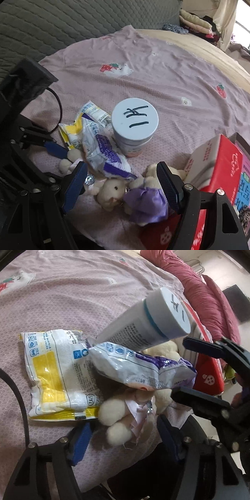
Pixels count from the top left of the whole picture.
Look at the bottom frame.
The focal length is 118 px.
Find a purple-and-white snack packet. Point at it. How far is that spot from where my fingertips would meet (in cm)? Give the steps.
Where the fingertips would meet: at (126, 414), depth ≈ 13.1 cm
Purple-and-white snack packet: at (143, 371), depth ≈ 9.3 cm
Ahead = object depth − fingertip depth = 9.3 − 13.1 = -3.8 cm
Right of the fingertips ≈ 1.4 cm
Down from the fingertips ≈ -4.5 cm
Total distance = √(ahead² + right² + down²) = √((-3.8)² + 1.4² + (-4.5)²) = 6.1 cm
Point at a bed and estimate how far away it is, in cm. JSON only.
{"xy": [60, 298], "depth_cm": 11.2}
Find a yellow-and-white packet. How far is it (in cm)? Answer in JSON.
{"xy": [55, 375], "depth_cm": 8.9}
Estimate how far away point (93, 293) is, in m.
0.151
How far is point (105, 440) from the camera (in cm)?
11.3
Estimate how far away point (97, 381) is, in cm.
10.3
